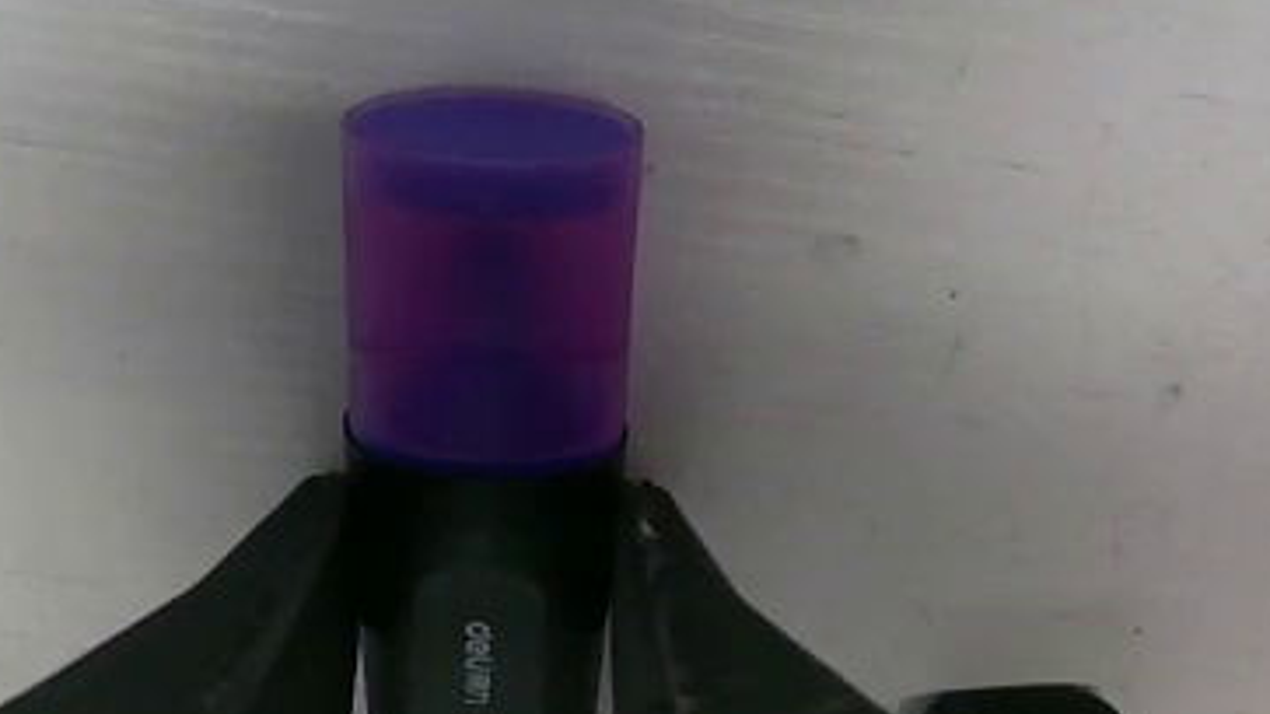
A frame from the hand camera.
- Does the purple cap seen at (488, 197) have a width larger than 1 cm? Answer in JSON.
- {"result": true}
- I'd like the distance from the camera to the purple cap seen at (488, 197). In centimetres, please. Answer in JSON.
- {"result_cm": 11.5}
